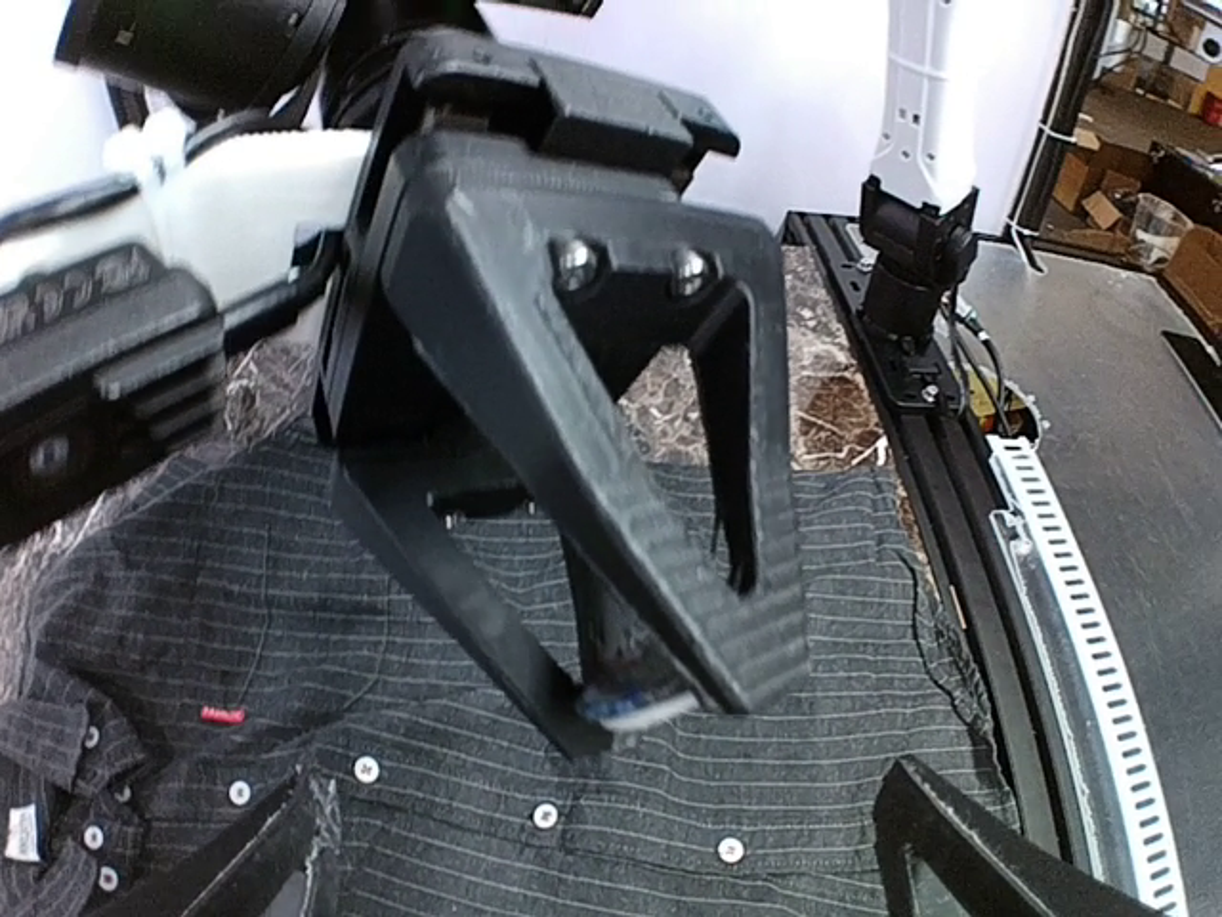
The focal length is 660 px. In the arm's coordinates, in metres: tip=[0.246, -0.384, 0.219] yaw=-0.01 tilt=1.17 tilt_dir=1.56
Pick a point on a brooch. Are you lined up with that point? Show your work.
Brooch: pixel (636, 709)
Going straight down, the gripper lands at: (603, 903)
Offset right in the picture ≈ 0.004 m
Offset up in the picture ≈ 0.014 m
Picture right, in the arm's axes = (cos(yaw), sin(yaw)) = (cos(-0.01), sin(-0.01)) = (1.000, -0.010)
Picture up, in the arm's axes = (-sin(yaw), cos(yaw)) = (0.010, 1.000)
Move = offset right * picture right + offset up * picture up = 0.004 * (1.000, -0.010) + 0.014 * (0.010, 1.000) = (0.004, 0.014) m
New position = tip + move = (0.246, -0.384) + (0.004, 0.014) = (0.250, -0.370) m
Length of the move = sqrt(0.004^2 + 0.014^2) = 0.015 m
Lined up (within 0.02 m)? 0.015 < 0.02, so yes
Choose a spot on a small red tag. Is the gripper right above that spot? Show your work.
Small red tag: pixel (224, 715)
Going straight down, the gripper lands at: (603, 903)
Offset right in the picture ≈ -0.197 m
Offset up in the picture ≈ 0.076 m
Picture right, in the arm's axes = (cos(yaw), sin(yaw)) = (cos(-0.01), sin(-0.01)) = (1.000, -0.010)
Picture up, in the arm's axes = (-sin(yaw), cos(yaw)) = (0.010, 1.000)
Move = offset right * picture right + offset up * picture up = -0.197 * (1.000, -0.010) + 0.076 * (0.010, 1.000) = (-0.196, 0.078) m
New position = tip + move = (0.246, -0.384) + (-0.196, 0.078) = (0.050, -0.306) m
Length of the move = sqrt((-0.196)^2 + 0.078^2) = 0.211 m
Lined up (within 0.02 m)? 0.211 >= 0.02, so no
